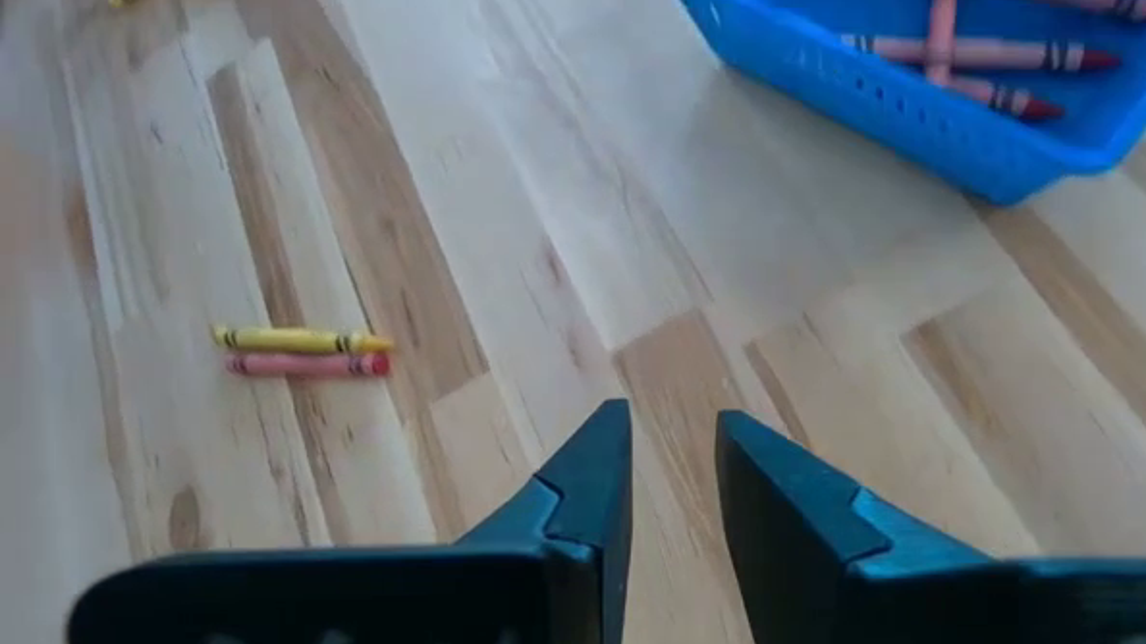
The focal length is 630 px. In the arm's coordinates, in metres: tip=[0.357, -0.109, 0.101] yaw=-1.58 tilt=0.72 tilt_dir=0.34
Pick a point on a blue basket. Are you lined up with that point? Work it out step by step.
Blue basket: at (768, 18)
Where the gripper would land if lowered straight down: (756, 474)
Offset right in the image ≈ 0.019 m
Offset up in the image ≈ 0.126 m
Image right, in the arm's axes = (cos(yaw), sin(yaw)) = (cos(-1.58), sin(-1.58)) = (-0.009, -1.000)
Image up, in the arm's axes = (-sin(yaw), cos(yaw)) = (1.000, -0.009)
Move = offset right × image right + offset up × image up = 0.019 × (-0.009, -1.000) + 0.126 × (1.000, -0.009) = (0.126, -0.020) m
Target = tip + move = (0.357, -0.109) + (0.126, -0.020) = (0.483, -0.129) m
Distance to move = √(0.126² + (-0.020)²) = 0.128 m
Lined up (within 0.02 m)? 0.128 ≥ 0.02, so no
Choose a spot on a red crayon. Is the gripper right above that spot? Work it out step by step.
Red crayon: at (979, 53)
Where the gripper would land if lowered straight down: (756, 474)
Offset right in the image ≈ 0.086 m
Offset up in the image ≈ 0.137 m
Image right, in the arm's axes = (cos(yaw), sin(yaw)) = (cos(-1.58), sin(-1.58)) = (-0.009, -1.000)
Image up, in the arm's axes = (-sin(yaw), cos(yaw)) = (1.000, -0.009)
Move = offset right × image right + offset up × image up = 0.086 × (-0.009, -1.000) + 0.137 × (1.000, -0.009) = (0.136, -0.087) m
Target = tip + move = (0.357, -0.109) + (0.136, -0.087) = (0.493, -0.196) m
Distance to move = √(0.136² + (-0.087)²) = 0.161 m
Lined up (within 0.02 m)? 0.161 ≥ 0.02, so no
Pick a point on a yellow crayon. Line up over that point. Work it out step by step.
Yellow crayon: at (242, 340)
Where the gripper would land if lowered straight down: (756, 474)
Offset right in the image ≈ -0.218 m
Offset up in the image ≈ 0.061 m
Image right, in the arm's axes = (cos(yaw), sin(yaw)) = (cos(-1.58), sin(-1.58)) = (-0.009, -1.000)
Image up, in the arm's axes = (-sin(yaw), cos(yaw)) = (1.000, -0.009)
Move = offset right × image right + offset up × image up = -0.218 × (-0.009, -1.000) + 0.061 × (1.000, -0.009) = (0.063, 0.217) m
Target = tip + move = (0.357, -0.109) + (0.063, 0.217) = (0.420, 0.108) m
Distance to move = √(0.063² + 0.217²) = 0.226 m
Lined up before the move (within 0.02 m)? 0.226 ≥ 0.02, so no
